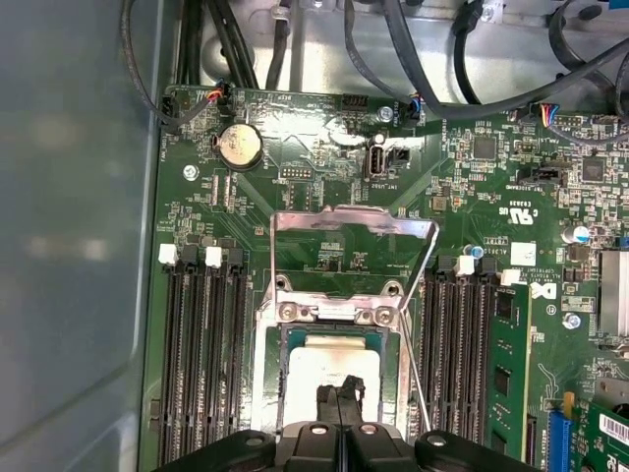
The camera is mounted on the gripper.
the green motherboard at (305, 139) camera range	7.7 inches
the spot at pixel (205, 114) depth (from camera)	7.6 inches
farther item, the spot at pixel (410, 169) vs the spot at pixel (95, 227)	The spot at pixel (410, 169)
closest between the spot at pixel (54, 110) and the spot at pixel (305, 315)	The spot at pixel (54, 110)
